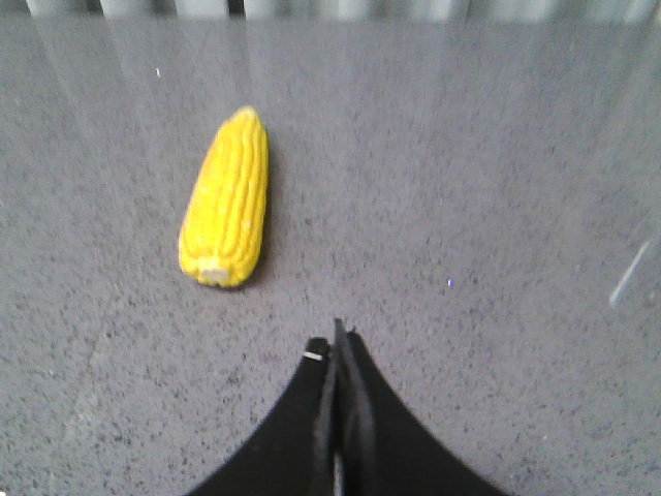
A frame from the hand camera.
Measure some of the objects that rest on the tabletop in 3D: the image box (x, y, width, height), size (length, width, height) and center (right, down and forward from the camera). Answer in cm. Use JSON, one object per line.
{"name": "yellow corn cob", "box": [179, 106, 90, 181], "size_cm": [16.6, 4.8, 4.5], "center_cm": [-6.8, -4.2, 36.7]}

